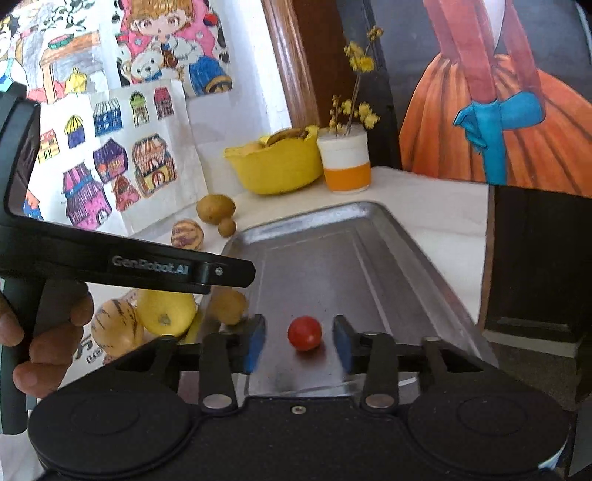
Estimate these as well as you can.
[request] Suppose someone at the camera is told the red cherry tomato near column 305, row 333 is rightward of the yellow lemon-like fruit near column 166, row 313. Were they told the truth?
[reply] Yes
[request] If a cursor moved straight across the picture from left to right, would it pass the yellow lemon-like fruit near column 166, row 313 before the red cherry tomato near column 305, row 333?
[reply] Yes
